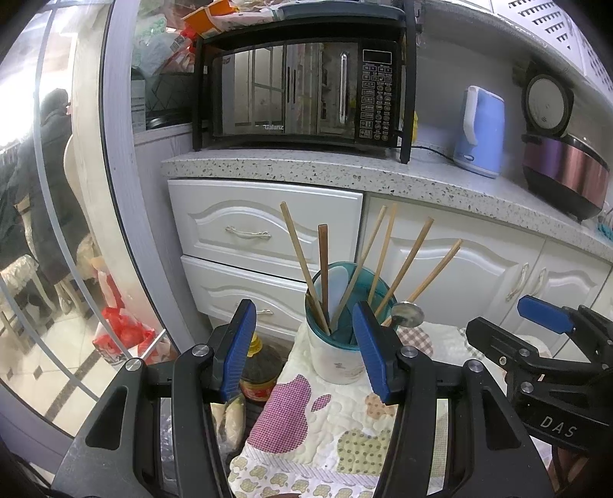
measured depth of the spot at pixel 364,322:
102 mm
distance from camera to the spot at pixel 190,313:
720 mm
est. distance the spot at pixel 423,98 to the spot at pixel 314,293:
752 mm
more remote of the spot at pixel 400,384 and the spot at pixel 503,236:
The spot at pixel 503,236
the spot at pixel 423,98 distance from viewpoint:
596 mm
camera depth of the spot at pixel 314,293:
291 mm
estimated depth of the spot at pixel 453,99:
555 mm
